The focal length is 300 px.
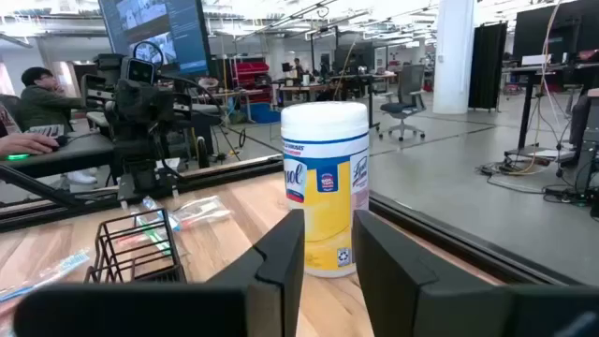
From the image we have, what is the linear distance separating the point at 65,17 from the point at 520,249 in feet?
20.05

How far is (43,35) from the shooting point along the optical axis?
4428 millimetres

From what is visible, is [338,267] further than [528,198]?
No

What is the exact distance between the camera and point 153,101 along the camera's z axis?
491 mm

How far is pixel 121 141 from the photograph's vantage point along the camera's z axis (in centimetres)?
62.6

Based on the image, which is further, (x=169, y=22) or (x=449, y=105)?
(x=449, y=105)

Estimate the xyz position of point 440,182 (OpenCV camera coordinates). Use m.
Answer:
(1.391, 0.124, 2.986)

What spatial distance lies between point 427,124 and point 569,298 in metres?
5.96

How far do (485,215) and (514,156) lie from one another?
4.940 feet

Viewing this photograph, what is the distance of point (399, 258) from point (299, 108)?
0.32 meters

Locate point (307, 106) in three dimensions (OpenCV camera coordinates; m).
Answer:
(0.010, -0.078, 0.377)

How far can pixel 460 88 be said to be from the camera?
18.679 feet

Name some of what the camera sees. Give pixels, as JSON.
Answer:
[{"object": "person", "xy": [38, 94]}]

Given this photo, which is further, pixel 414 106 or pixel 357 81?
pixel 357 81

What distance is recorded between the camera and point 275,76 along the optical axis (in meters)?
5.75

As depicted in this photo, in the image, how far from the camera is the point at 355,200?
363 mm

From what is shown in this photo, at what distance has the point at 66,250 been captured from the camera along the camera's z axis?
0.50m

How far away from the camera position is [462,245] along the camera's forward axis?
420 mm
